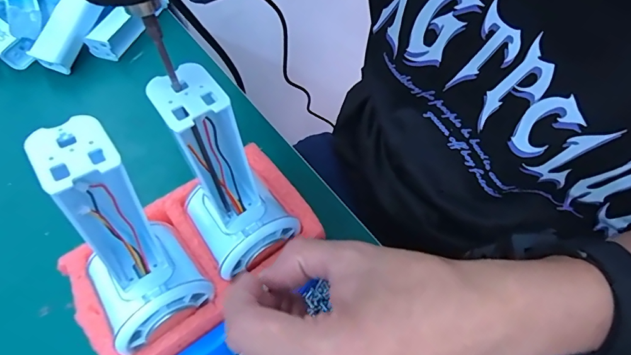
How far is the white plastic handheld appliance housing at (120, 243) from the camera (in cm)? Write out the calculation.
Edge pixels: (36, 129), (167, 321)
Real size ~ 10.9 cm
Size in the image = sqrt((167 - 36)**2 + (321 - 129)**2) = 232 px
Focal length ~ 400 px
Depth = focal length * real size / size in the image = 400 * 10.9 / 232 = 18.8 cm
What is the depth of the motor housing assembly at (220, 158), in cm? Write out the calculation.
Edge pixels: (159, 75), (257, 260)
Real size ~ 11.1 cm
Size in the image = sqrt((257 - 159)**2 + (260 - 75)**2) = 209 px
Depth = focal length * real size / size in the image = 400 * 11.1 / 209 = 21.2 cm
